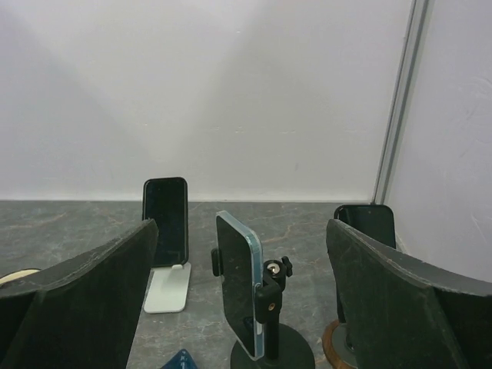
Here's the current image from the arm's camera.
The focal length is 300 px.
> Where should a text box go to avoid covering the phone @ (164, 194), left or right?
right
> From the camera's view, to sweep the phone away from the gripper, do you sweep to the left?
yes
